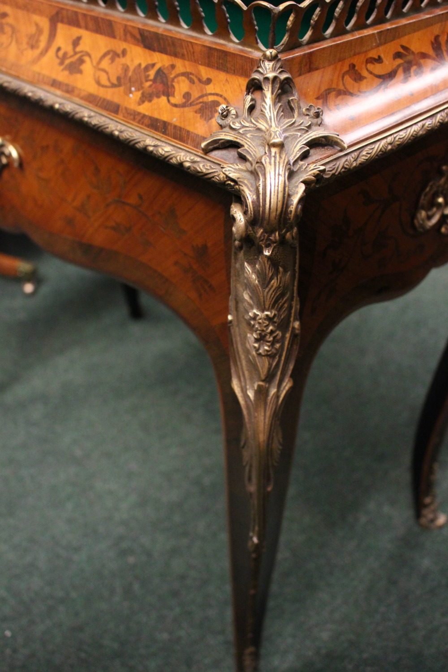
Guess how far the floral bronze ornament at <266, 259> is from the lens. 23.6 in
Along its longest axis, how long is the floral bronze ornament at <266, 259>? 13.0 in
